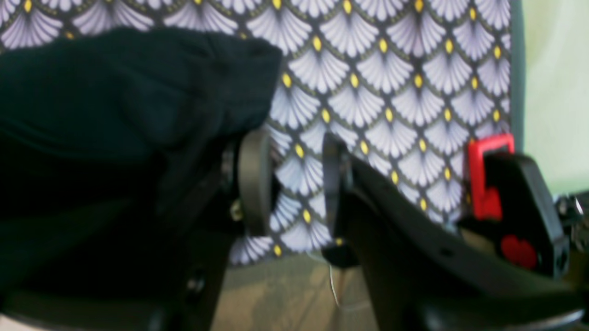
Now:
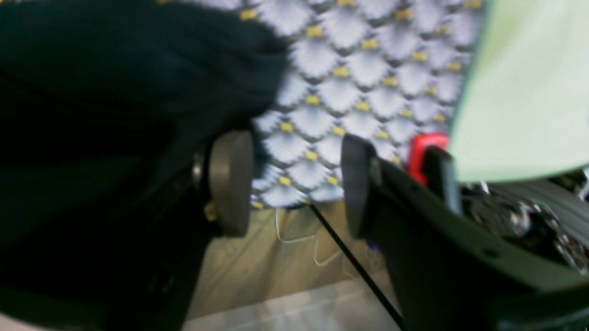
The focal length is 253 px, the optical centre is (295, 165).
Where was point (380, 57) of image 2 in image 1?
[397, 57]
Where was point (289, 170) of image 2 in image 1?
[308, 202]
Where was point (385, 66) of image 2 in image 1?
[406, 67]
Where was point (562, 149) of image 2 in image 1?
out of view
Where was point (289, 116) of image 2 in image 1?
[299, 139]
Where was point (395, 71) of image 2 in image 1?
[420, 69]
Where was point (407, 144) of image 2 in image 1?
[457, 152]
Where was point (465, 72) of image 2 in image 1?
[510, 57]
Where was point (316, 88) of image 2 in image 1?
[326, 104]
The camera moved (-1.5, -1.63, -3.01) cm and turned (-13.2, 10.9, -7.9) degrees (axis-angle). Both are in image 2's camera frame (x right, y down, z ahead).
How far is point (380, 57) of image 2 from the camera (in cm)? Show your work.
Match in image 1: (397, 57)
Lens distortion: small
Corrected for the turn = (397, 57) rotated by (13.2, -10.9, 7.9) degrees = (372, 3)
Shift in y = 3 - 57 = -54 px
Pixels from centre = 3 - 165 = -162 px
Depth = (focal length * move down - pixels from centre * move ahead) / shift = (253 * (-1.63) - (-162) * (-3.01)) / (-54) = (-412.39 - 487.62) / (-54) = -900.01 / (-54) = 16.7 cm
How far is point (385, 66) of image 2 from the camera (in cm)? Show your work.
Match in image 1: (406, 67)
Lens distortion: small
Corrected for the turn = (406, 67) rotated by (13.2, -10.9, 7.9) degrees = (378, 17)
Shift in y = 17 - 66 = -49 px
Pixels from centre = 17 - 165 = -148 px
Depth = (focal length * move down - pixels from centre * move ahead) / shift = (253 * (-1.63) - (-148) * (-3.01)) / (-49) = (-412.39 - 445.48) / (-49) = -857.87 / (-49) = 17.5 cm
